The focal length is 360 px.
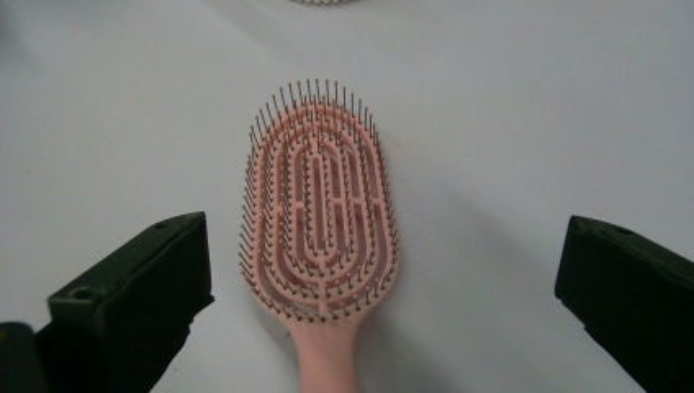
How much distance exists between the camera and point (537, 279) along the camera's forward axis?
163mm

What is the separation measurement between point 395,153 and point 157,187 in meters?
0.134

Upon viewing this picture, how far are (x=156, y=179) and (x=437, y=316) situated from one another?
16.6 cm

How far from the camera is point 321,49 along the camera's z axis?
0.806 feet

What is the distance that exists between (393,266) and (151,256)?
110 mm

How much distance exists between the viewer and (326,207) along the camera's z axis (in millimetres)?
173

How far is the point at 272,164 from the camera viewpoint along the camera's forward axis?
189 mm

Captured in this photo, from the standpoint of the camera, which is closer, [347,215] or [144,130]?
[347,215]

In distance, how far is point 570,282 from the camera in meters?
0.086

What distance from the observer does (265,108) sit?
0.727ft

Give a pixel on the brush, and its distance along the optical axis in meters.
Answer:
(318,215), 0.174 meters

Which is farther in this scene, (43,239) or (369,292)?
(43,239)

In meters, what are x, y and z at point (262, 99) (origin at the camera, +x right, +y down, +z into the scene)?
(-0.053, -0.062, 0.226)

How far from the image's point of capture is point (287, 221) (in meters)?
0.169

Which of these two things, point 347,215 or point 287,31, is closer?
point 347,215

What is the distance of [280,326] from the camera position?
0.521 feet

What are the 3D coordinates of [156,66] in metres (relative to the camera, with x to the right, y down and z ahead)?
(-0.132, -0.090, 0.245)

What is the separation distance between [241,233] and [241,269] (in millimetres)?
19
